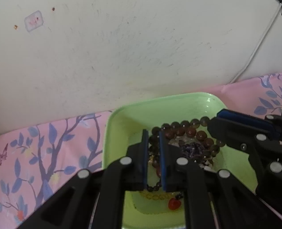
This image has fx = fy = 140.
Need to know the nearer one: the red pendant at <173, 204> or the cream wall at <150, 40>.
the red pendant
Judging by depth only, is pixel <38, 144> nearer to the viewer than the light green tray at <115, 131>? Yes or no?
no
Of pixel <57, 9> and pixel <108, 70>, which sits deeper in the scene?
pixel <108, 70>
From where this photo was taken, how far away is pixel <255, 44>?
182 mm
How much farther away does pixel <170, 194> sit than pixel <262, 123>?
78 mm
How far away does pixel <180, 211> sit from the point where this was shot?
127 mm
